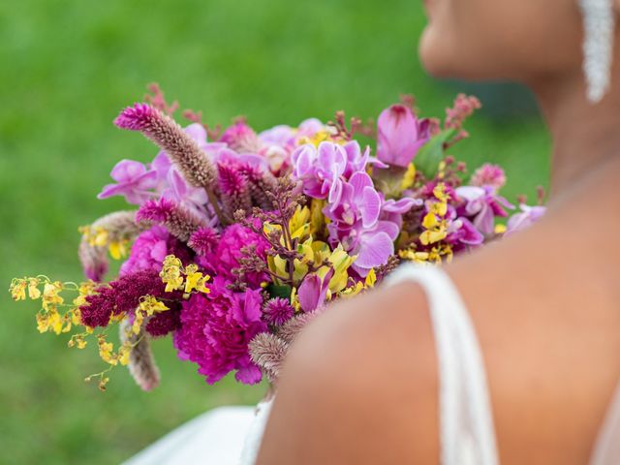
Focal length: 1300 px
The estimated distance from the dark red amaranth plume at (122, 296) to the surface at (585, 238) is 34 centimeters.
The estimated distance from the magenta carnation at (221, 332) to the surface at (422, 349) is 23 centimeters.
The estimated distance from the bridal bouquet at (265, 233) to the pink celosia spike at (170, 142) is 10 centimeters.
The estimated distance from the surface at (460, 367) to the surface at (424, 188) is 27 centimeters.
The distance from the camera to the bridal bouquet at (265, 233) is 92 centimeters.
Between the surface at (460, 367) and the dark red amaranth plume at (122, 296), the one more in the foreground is the surface at (460, 367).
